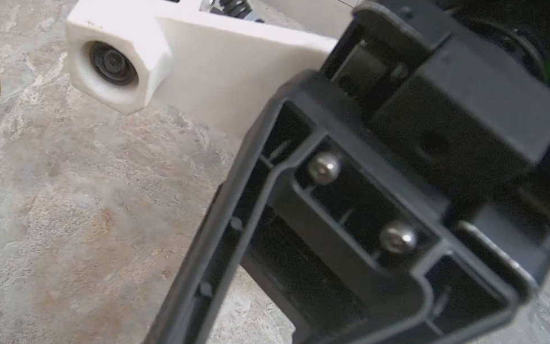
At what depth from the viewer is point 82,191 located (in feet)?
0.837

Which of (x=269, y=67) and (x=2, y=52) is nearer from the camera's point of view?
(x=269, y=67)

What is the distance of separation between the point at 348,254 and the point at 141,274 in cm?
17.5

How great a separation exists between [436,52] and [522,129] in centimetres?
2.2

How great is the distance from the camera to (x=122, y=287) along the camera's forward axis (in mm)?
219

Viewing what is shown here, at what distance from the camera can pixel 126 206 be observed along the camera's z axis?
0.865 ft

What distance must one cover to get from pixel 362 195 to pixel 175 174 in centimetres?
23.5

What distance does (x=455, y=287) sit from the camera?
0.313ft

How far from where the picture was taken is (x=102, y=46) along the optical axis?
0.111 meters

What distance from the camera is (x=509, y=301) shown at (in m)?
0.093

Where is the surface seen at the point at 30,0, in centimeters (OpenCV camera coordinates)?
(-31.5, -21.1, 42.7)

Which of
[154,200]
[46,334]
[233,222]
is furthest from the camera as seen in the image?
[154,200]

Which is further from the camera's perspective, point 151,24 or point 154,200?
point 154,200

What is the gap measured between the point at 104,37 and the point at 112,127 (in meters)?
0.231

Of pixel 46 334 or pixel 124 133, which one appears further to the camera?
pixel 124 133

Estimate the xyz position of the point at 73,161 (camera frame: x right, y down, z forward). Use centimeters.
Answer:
(-15.9, -0.8, 27.1)

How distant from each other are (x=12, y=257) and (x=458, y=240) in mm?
224

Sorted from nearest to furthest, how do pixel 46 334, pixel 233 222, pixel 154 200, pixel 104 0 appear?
1. pixel 233 222
2. pixel 104 0
3. pixel 46 334
4. pixel 154 200

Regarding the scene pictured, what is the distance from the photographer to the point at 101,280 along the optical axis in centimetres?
21.5

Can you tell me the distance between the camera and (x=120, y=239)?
0.793ft

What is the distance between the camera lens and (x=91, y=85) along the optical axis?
11.6 centimetres

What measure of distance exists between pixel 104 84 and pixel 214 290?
0.253 ft

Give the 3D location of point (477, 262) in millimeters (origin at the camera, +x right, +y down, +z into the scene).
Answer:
(40, 18, 95)
